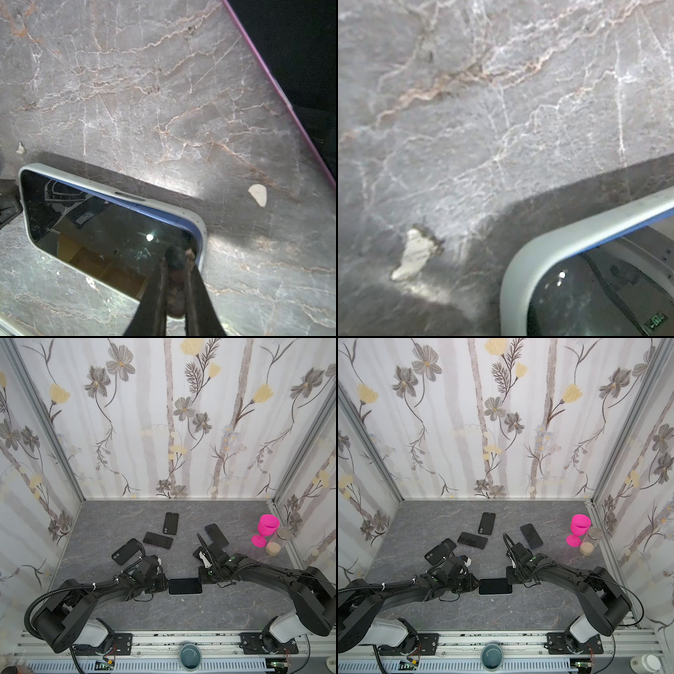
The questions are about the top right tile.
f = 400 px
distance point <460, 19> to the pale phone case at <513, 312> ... 6.6 centimeters
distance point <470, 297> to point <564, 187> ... 3.8 centimeters
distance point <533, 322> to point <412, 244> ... 3.4 centimeters
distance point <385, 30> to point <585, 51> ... 5.6 centimeters
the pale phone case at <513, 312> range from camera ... 9.8 centimeters
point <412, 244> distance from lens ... 9.4 centimeters
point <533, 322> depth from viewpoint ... 9.9 centimeters
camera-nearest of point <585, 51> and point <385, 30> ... point <385, 30>
